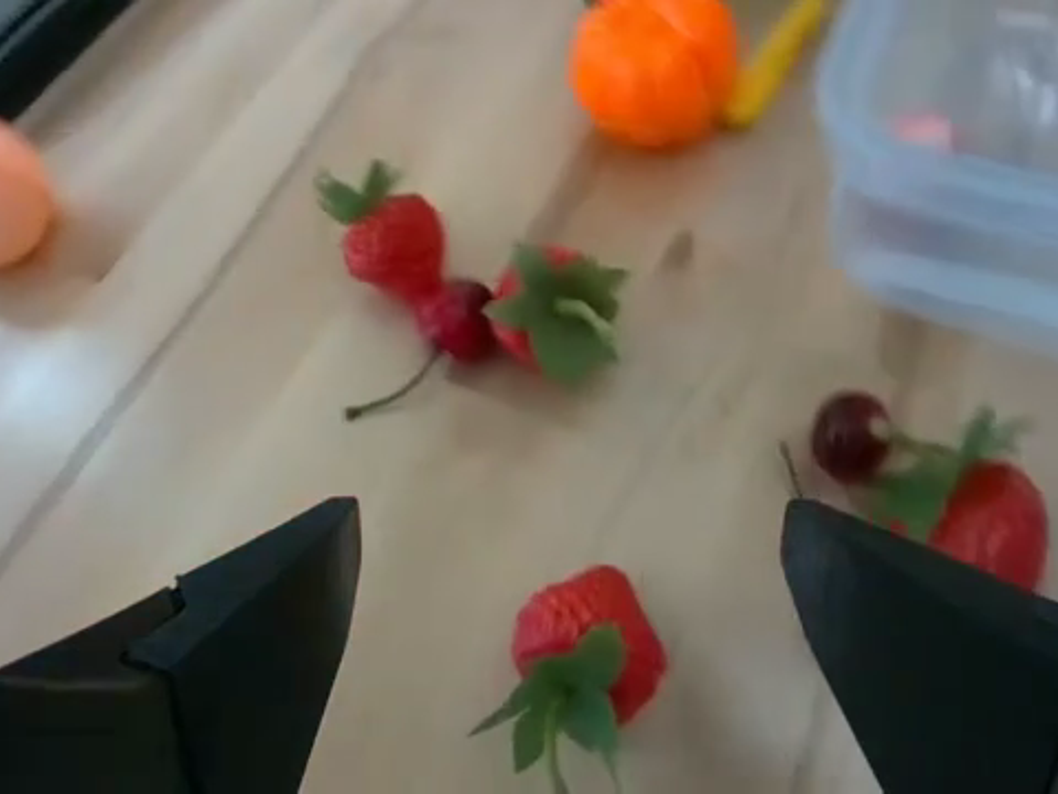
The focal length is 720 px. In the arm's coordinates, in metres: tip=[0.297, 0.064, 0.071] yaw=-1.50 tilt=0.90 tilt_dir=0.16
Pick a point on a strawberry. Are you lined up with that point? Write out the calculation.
Strawberry: at (591, 640)
Going straight down, the gripper lands at: (583, 608)
Offset right in the picture ~ 0.001 m
Offset up in the picture ~ -0.007 m
Picture right, in the arm's axes = (cos(yaw), sin(yaw)) = (cos(-1.50), sin(-1.50)) = (0.071, -0.997)
Picture up, in the arm's axes = (-sin(yaw), cos(yaw)) = (0.997, 0.071)
Move = offset right * picture right + offset up * picture up = 0.001 * (0.071, -0.997) + (-0.007) * (0.997, 0.071) = (-0.007, -0.001) m
New position = tip + move = (0.297, 0.064) + (-0.007, -0.001) = (0.290, 0.063) m
Distance to move = sqrt((-0.007)**2 + (-0.001)**2) = 0.007 m
Lined up (within 0.02 m)? 0.007 < 0.02, so yes
